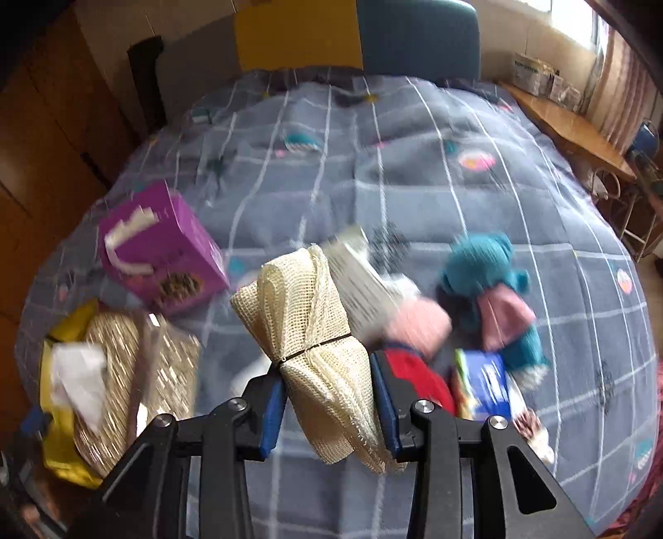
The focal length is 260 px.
- What is the direct line distance between the point at (x=287, y=418) and the point at (x=347, y=421)? Answer in mm. Roughly is fine. Reply in plain English.
- It comes to 163mm.
- Determine the distance from the point at (x=353, y=164) to the point at (x=202, y=146). Answer in mm. Roughly is fine. Reply in plain English.
- Roughly 316mm.
- Which one is deeper in the image, the point at (x=367, y=275) or the point at (x=131, y=172)? Reply in plain English.
- The point at (x=131, y=172) is farther.
